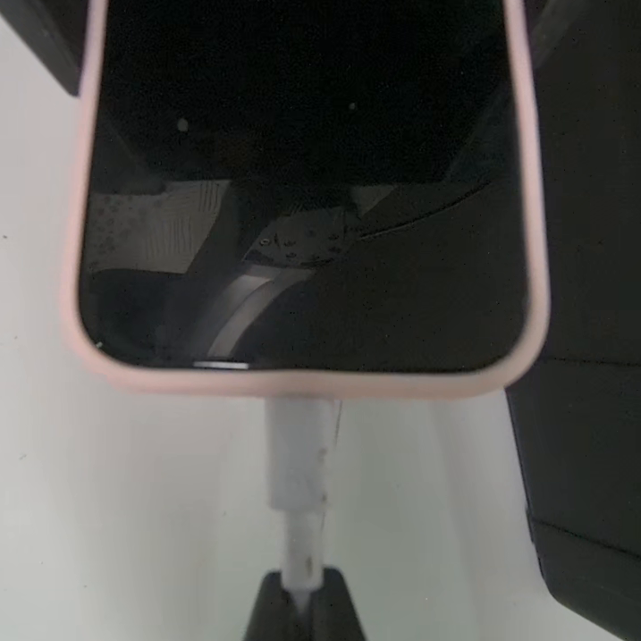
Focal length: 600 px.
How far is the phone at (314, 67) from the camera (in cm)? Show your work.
Real size ≈ 7.0 cm
Opposite edges: (84, 67), (530, 67)
Size in pixels = 530 − 84 = 446 px
Depth = focal length × real size / size in pixels = 600 × 7.0 / 446 = 9.4 cm
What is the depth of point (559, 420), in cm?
24.7
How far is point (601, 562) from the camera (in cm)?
24.2
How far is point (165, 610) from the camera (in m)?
0.19
